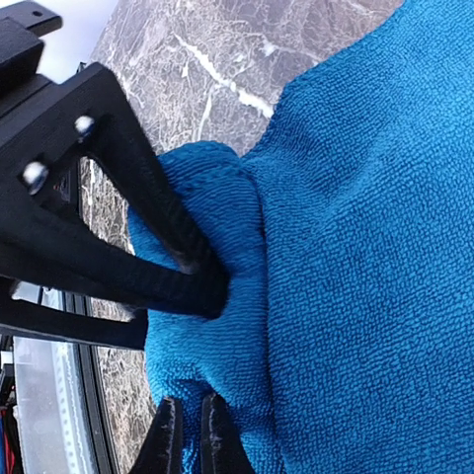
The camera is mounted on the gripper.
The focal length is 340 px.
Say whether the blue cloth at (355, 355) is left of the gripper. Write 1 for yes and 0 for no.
0
